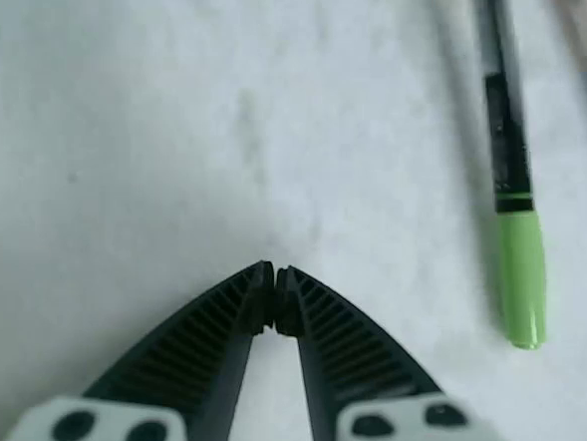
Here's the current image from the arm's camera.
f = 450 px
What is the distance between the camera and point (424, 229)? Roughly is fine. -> 15 cm
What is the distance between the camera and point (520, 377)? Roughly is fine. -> 15 cm
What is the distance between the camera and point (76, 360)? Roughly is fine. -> 14 cm
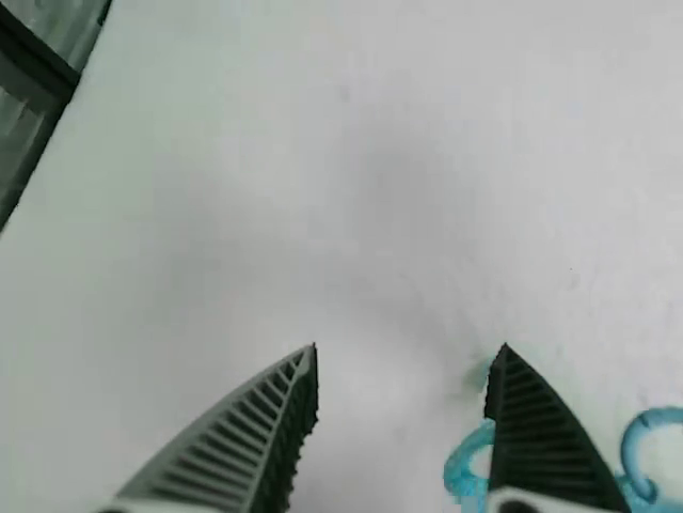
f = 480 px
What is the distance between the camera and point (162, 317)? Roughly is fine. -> 38 cm
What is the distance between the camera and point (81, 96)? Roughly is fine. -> 47 cm
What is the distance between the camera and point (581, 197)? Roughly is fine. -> 34 cm
